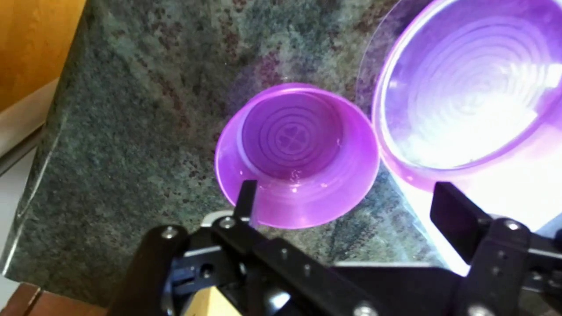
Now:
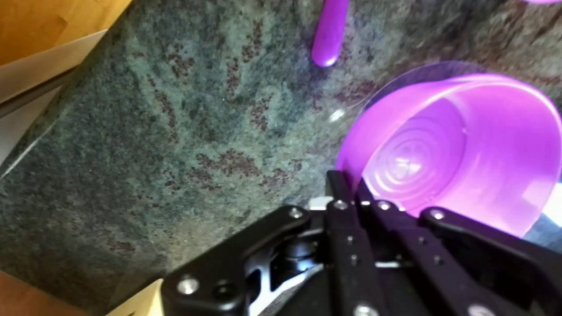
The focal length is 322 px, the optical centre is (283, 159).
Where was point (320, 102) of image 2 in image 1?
[339, 39]
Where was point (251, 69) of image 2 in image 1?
[248, 18]
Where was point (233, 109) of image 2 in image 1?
[240, 73]
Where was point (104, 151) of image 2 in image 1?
[116, 152]
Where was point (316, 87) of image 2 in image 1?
[330, 22]
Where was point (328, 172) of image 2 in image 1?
moved
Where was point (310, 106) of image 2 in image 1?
[328, 47]
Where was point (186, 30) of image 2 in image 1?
out of view
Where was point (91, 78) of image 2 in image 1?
[79, 74]
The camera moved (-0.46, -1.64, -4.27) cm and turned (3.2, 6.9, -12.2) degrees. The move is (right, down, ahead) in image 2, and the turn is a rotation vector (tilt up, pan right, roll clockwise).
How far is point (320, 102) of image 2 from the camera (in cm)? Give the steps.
Match in image 1: (339, 39)
Lens distortion: small
Without the rotation = (339, 39) rotated by (-3.2, -6.9, 12.2) degrees = (321, 71)
Parallax in y = 71 - 102 = -31 px
Pixels from centre = 71 - 159 = -88 px
Depth = (focal length * move down - pixels from centre * move ahead) / parallax = (322 * (-1.64) - (-88) * (-4.27)) / (-31) = (-528.08 - 375.76) / (-31) = -903.84 / (-31) = 29.2 cm
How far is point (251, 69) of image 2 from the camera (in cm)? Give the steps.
Match in image 1: (248, 18)
Lens distortion: small
Without the rotation = (248, 18) rotated by (-3.2, -6.9, 12.2) degrees = (238, 29)
Parallax in y = 29 - 69 = -40 px
Pixels from centre = 29 - 159 = -130 px
Depth = (focal length * move down - pixels from centre * move ahead) / parallax = (322 * (-1.64) - (-130) * (-4.27)) / (-40) = (-528.08 - 555.1) / (-40) = -1083.18 / (-40) = 27.1 cm
